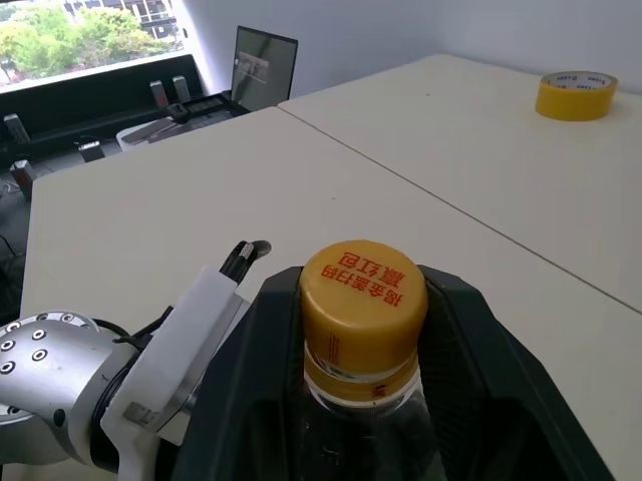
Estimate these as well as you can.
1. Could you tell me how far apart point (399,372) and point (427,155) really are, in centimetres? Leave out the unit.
41.6
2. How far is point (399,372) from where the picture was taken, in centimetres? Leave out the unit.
8.4
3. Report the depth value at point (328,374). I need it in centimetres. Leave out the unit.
8.4
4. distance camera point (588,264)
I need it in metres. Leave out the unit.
0.301
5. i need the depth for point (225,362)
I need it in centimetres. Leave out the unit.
6.4
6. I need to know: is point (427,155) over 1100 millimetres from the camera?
no
